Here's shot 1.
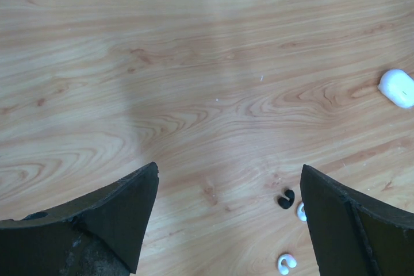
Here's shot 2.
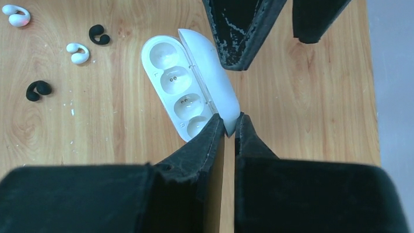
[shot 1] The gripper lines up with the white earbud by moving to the right.
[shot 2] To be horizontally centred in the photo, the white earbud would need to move right.
